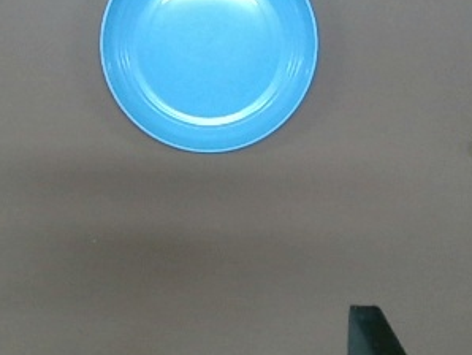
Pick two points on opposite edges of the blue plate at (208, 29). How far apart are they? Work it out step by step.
Real size: about 19.8 cm
Opposite edges: (100, 43), (317, 43)
Apparent size = 317 - 100 = 217 px
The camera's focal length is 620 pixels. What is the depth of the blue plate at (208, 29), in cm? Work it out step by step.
Depth = focal length * real size / apparent size = 620 * 19.8 / 217 = 56.6 cm
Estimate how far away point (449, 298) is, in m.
0.618
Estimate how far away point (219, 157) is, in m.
0.595
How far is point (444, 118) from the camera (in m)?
0.597
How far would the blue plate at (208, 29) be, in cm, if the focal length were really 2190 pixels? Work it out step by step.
Depth = focal length * real size / apparent size = 2190 * 19.8 / 217 = 199.8 cm
